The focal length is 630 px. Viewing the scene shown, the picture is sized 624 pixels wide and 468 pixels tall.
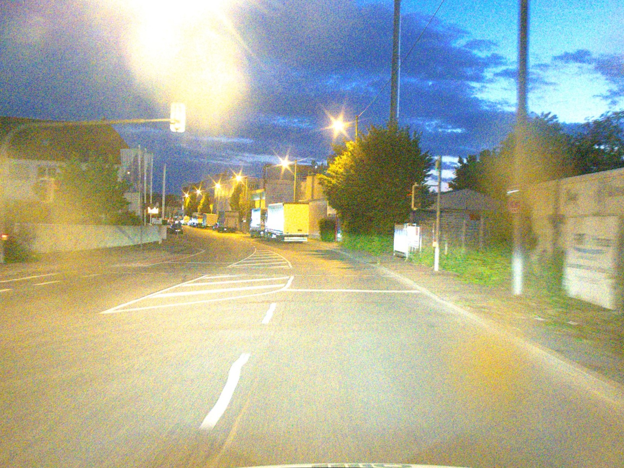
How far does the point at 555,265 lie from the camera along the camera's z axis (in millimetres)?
13488

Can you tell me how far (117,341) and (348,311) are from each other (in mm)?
5243

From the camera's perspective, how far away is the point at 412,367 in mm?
7385

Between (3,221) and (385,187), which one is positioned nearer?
(3,221)

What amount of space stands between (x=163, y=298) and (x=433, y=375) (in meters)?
9.37

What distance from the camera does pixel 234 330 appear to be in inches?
398

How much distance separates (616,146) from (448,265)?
1635 cm

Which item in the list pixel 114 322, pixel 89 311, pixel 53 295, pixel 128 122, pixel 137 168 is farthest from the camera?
pixel 137 168

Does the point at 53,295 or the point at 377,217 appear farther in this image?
the point at 377,217

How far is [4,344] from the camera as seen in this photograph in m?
8.71

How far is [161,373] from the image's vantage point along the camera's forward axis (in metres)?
6.94

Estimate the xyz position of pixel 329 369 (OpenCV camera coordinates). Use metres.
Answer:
(0.20, 1.49, 7.30)

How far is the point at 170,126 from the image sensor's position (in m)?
24.4

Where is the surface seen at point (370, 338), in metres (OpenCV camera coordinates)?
(0.88, 1.49, 9.44)

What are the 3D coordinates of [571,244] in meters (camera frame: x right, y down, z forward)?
(5.43, 0.20, 13.06)

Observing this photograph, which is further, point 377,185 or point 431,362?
point 377,185

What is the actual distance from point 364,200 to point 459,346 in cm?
3140

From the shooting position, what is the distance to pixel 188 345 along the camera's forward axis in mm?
8693

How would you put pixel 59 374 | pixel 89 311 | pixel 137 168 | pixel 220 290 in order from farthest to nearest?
pixel 137 168
pixel 220 290
pixel 89 311
pixel 59 374

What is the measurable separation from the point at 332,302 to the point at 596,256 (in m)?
5.80

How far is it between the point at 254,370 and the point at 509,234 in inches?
457

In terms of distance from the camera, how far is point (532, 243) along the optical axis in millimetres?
16361

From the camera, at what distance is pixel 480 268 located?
17.2m
